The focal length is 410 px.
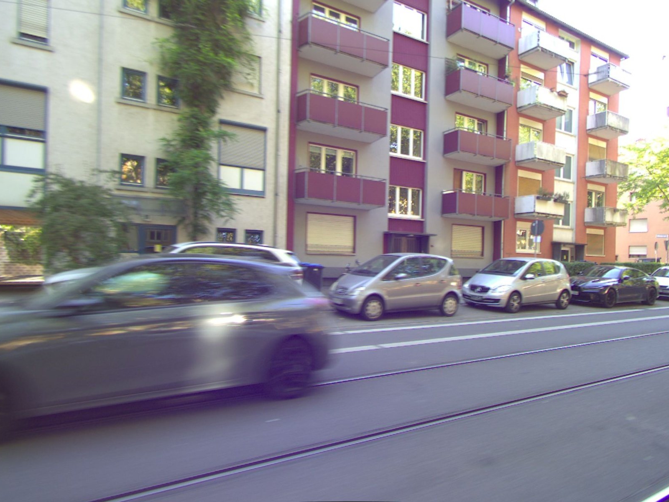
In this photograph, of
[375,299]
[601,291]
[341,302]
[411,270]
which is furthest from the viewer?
[601,291]

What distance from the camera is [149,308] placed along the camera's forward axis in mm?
3668

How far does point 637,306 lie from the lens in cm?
1310

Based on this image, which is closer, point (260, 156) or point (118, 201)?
point (118, 201)

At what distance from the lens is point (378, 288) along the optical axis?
9808mm

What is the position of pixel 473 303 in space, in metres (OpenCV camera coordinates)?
(4.26, 1.55, 12.44)

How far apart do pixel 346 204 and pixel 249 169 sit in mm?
4430

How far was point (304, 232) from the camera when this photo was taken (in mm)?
16717

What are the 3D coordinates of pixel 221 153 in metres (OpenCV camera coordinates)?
(-3.95, -3.27, 14.68)

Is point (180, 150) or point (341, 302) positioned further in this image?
point (180, 150)

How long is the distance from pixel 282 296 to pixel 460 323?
559cm

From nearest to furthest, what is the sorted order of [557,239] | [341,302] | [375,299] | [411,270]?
1. [341,302]
2. [375,299]
3. [411,270]
4. [557,239]

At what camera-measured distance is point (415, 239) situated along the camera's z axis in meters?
19.9

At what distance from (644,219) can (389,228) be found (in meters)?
39.7

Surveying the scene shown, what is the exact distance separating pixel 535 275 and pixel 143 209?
12499 mm

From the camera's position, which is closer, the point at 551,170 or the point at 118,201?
the point at 118,201

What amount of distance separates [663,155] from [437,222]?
27.7 meters

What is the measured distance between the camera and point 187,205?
14.1m

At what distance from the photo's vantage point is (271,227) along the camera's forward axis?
15.6m

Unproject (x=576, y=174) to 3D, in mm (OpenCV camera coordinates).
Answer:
(14923, -4537, 24779)

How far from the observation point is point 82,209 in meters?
10.9

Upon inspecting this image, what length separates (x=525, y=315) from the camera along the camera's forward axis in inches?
414

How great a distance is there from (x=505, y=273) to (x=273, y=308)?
982 centimetres
